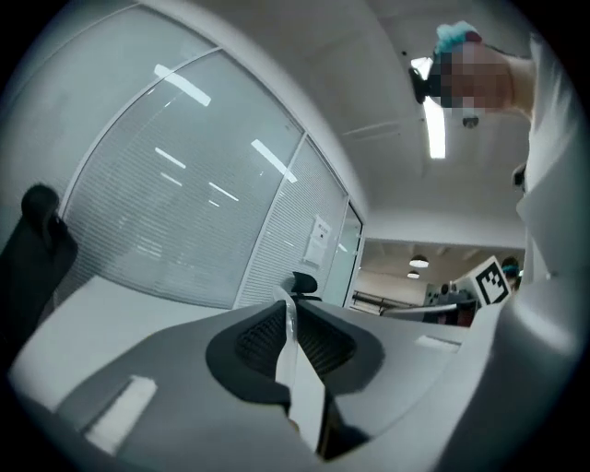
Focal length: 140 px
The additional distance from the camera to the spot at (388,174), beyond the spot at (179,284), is 2.1 meters.
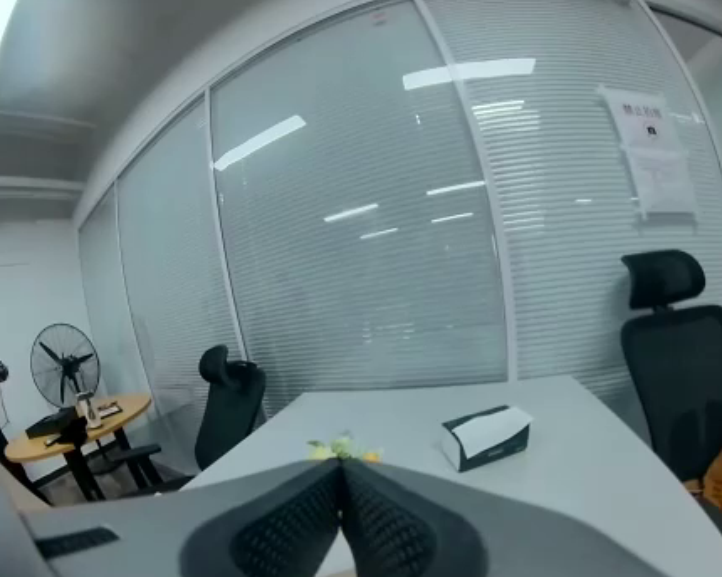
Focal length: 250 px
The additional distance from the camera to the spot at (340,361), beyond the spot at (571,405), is 0.4 meters.
